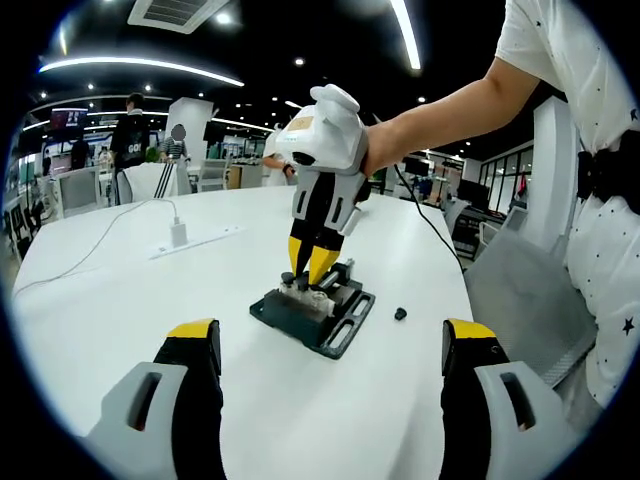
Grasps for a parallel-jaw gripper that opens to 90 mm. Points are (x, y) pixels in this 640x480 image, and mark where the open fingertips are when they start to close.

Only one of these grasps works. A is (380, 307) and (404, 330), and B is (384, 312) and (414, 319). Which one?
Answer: B

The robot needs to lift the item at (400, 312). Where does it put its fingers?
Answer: [[381, 309], [418, 322]]

